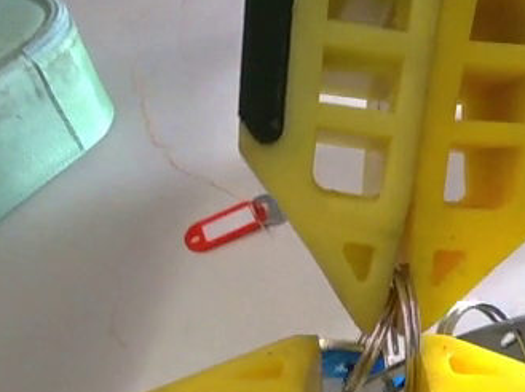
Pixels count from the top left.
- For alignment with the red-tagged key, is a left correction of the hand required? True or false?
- true
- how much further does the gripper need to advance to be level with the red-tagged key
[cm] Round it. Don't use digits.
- twenty-four centimetres
